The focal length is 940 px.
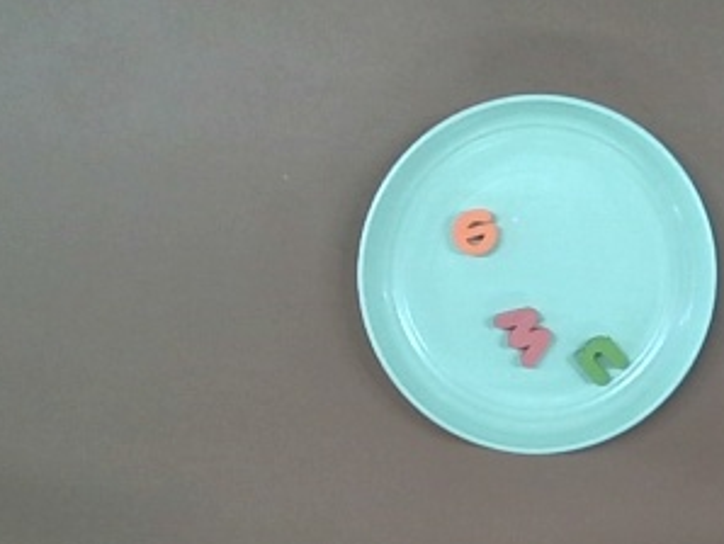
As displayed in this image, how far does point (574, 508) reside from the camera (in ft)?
1.789

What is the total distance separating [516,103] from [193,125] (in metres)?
0.185

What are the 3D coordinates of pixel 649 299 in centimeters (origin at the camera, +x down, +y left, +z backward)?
(1.5, -16.4, -52.2)

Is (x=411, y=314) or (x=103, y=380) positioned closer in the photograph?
(x=411, y=314)

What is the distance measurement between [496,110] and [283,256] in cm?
15.0

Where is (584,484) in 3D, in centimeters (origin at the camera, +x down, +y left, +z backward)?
(12.7, -13.2, -54.3)

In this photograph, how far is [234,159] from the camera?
0.567 m

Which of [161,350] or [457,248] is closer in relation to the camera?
[457,248]

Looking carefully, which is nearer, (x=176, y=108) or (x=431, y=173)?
(x=431, y=173)

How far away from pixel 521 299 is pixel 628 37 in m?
0.157

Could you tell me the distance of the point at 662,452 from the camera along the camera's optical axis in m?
0.533

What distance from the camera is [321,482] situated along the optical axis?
0.573m

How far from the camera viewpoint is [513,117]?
0.521m

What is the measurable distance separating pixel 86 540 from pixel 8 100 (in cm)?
26.3

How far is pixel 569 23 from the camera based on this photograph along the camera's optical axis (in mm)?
527

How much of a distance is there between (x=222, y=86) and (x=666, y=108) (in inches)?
9.83

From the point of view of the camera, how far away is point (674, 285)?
20.28 inches

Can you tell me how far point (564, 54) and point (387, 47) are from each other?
0.323 ft

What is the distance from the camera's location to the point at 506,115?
51.9 centimetres

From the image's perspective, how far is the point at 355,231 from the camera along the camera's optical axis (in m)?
0.557

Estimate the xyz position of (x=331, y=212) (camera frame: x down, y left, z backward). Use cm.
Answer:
(-3.3, 1.6, -55.9)
